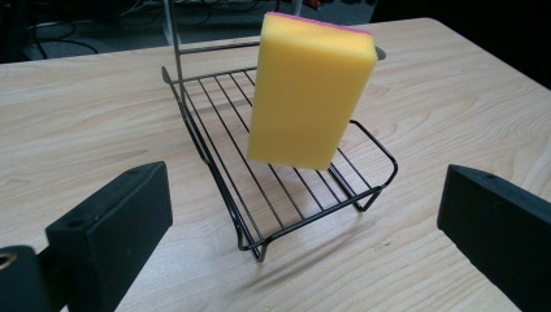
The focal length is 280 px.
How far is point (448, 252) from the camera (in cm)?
24.9
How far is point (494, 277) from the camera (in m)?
0.071
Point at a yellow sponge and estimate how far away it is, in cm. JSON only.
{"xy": [308, 91], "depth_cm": 18.0}
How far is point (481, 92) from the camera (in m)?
0.435
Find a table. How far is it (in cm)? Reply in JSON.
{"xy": [83, 124], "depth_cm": 27.9}
